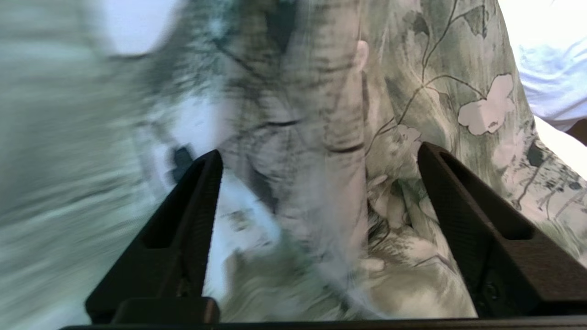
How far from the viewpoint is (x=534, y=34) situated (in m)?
0.704

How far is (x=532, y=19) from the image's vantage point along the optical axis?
2.309 ft

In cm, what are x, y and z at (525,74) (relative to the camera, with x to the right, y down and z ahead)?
(58.9, -24.3, 74.0)

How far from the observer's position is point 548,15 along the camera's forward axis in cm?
68.6

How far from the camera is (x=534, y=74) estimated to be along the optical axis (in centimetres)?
73.0

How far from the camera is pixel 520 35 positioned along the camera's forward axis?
72.8cm

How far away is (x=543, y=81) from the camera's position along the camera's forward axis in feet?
2.371

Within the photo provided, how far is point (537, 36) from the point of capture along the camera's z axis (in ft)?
2.295

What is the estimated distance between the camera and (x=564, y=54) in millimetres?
673

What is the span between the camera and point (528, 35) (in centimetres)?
71.4
